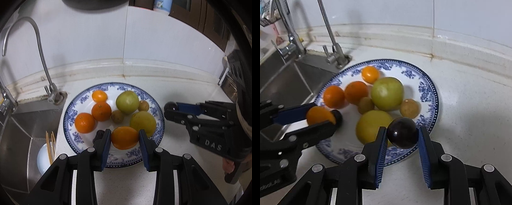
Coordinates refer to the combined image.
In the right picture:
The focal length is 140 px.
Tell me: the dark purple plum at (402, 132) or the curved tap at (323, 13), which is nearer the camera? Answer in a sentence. From the camera's viewpoint, the closer of the dark purple plum at (402, 132) and the curved tap at (323, 13) is the dark purple plum.
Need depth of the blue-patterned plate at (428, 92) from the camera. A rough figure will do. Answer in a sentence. The blue-patterned plate at (428, 92) lies at roughly 9 inches from the camera.
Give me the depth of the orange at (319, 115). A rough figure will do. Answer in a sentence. The orange at (319, 115) lies at roughly 6 inches from the camera.
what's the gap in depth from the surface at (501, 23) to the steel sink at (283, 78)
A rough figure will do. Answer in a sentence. Depth-wise, the steel sink at (283, 78) exceeds the surface at (501, 23) by 12 inches.
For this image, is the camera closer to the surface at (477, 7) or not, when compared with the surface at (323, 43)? yes
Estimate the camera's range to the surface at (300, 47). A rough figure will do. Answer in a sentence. The surface at (300, 47) is at a depth of 18 inches.
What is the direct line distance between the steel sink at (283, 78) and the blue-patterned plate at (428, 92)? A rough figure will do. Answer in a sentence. A straight line from the steel sink at (283, 78) to the blue-patterned plate at (428, 92) would be 22 inches long.
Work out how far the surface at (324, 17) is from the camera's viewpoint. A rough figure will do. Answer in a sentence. The camera sees the surface at (324, 17) at a depth of 10 inches.
